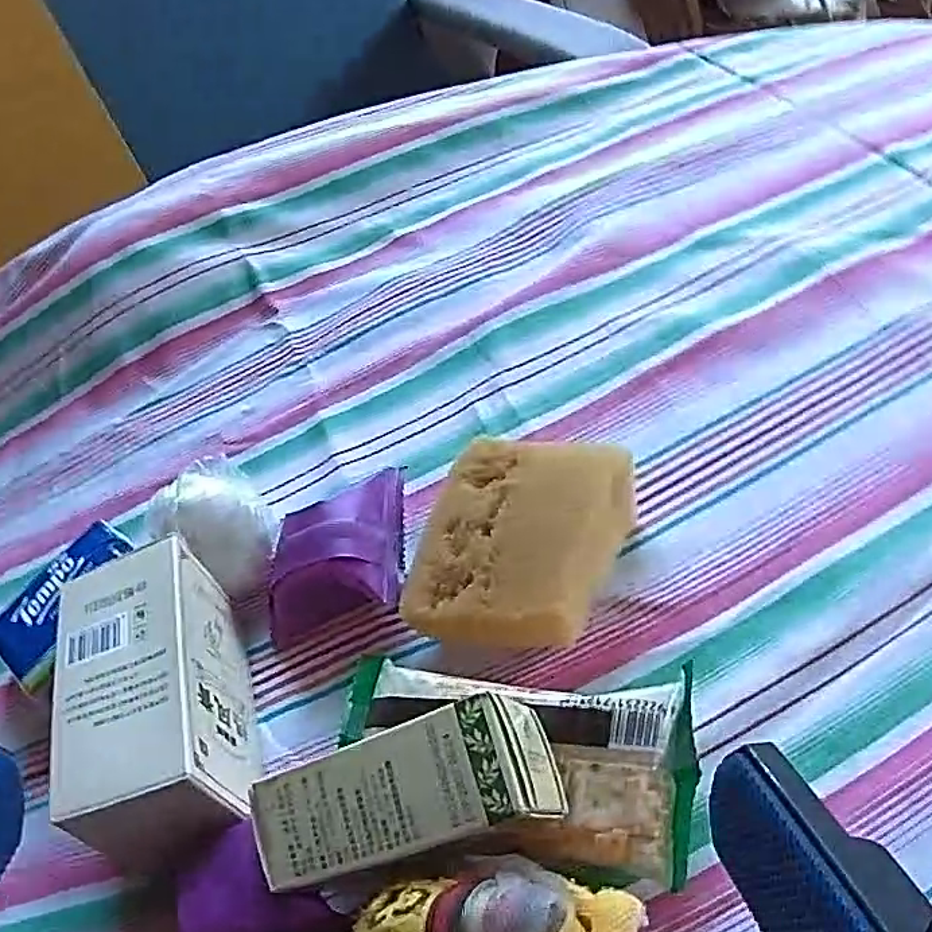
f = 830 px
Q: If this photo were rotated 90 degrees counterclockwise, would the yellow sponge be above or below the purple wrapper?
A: above
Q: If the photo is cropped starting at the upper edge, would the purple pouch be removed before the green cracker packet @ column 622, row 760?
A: yes
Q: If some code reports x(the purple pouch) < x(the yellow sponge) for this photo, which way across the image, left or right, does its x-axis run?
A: right
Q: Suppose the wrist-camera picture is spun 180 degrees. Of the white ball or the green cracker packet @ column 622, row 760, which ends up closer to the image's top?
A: the green cracker packet
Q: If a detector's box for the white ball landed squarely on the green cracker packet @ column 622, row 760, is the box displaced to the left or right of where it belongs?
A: right
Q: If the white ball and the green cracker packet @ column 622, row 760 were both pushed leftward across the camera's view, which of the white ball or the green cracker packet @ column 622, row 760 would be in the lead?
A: the white ball
